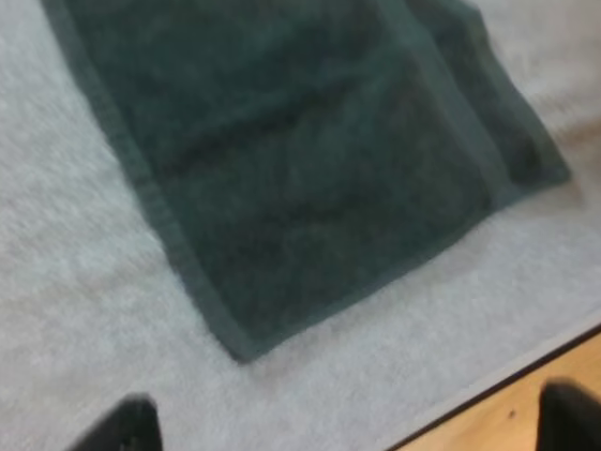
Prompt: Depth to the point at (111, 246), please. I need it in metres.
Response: 0.370 m

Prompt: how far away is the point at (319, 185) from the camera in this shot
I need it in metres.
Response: 0.407 m

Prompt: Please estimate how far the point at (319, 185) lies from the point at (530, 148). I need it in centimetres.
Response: 16.9 cm

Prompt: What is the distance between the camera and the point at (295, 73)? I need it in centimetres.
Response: 41.6 cm

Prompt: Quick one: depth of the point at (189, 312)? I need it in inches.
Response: 14.5 in

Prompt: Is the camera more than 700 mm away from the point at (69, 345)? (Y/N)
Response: N

